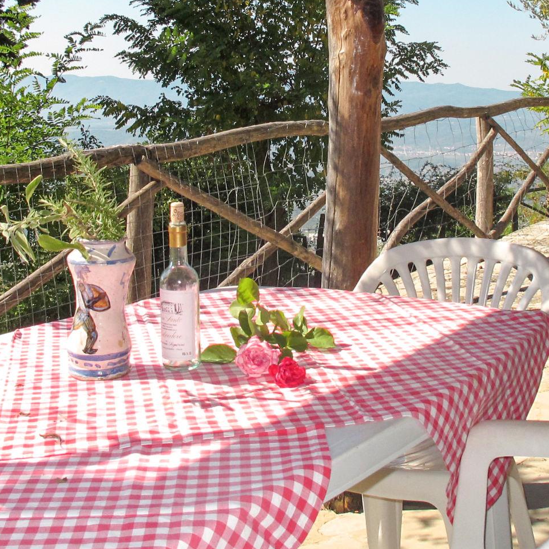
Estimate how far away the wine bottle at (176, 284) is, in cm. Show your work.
Endpoints: (179, 201), (179, 368)
Physical span ≈ 29.0 cm
Apparent span = 368 − 201 = 167 px
Focal length ≈ 930 px
Depth = focal length × physical span ÷ apparent span = 930 × 29.0 ÷ 167 = 161.5 cm
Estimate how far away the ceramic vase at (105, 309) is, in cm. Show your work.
Endpoints: (101, 240), (99, 378)
Physical span ≈ 23.1 cm
Apparent span = √((101 − 99)² + (378 − 240)²) = 138 px
Depth = focal length × physical span ÷ apparent span = 930 × 23.1 ÷ 138 = 155.7 cm
